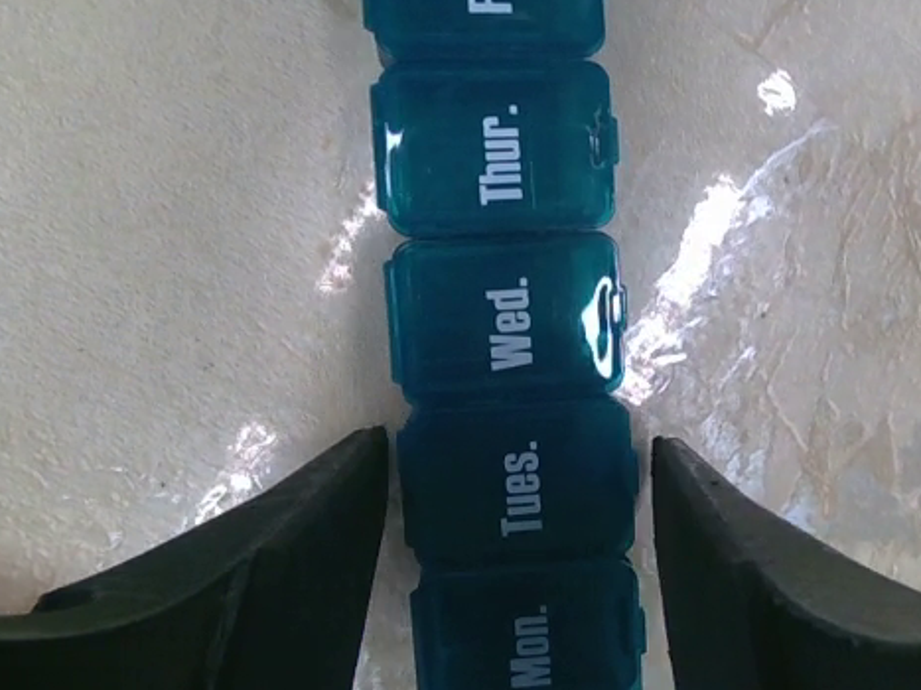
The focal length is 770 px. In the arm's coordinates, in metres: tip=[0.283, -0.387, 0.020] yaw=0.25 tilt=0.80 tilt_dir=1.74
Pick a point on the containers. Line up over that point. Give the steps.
Containers: at (503, 320)
Where the gripper would land: (516, 452)
Error right in the picture: about -0.003 m
Error up in the picture: about 0.025 m
Picture right, in the arm's axes = (cos(yaw), sin(yaw)) = (cos(0.25), sin(0.25)) = (0.969, 0.247)
Picture up, in the arm's axes = (-sin(yaw), cos(yaw)) = (-0.247, 0.969)
Move = error right * picture right + error up * picture up = -0.003 * (0.969, 0.247) + 0.025 * (-0.247, 0.969) = (-0.009, 0.023) m
New position = tip + move = (0.283, -0.387) + (-0.009, 0.023) = (0.274, -0.364) m
Distance to move = sqrt((-0.009)^2 + 0.023^2) = 0.025 m
Lined up before moving (within 0.02 m)? 0.025 >= 0.02, so no
